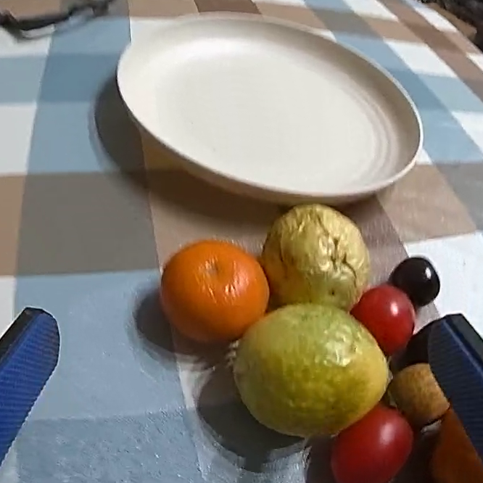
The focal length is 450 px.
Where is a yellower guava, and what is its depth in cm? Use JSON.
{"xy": [314, 257], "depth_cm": 16.2}
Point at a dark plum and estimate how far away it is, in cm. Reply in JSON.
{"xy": [415, 279], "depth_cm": 19.5}
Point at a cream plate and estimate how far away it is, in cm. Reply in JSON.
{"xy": [269, 114], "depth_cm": 29.1}
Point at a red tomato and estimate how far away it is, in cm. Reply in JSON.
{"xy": [383, 319], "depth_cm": 16.8}
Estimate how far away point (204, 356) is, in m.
0.169
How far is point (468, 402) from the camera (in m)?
0.081
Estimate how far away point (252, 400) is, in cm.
13.5
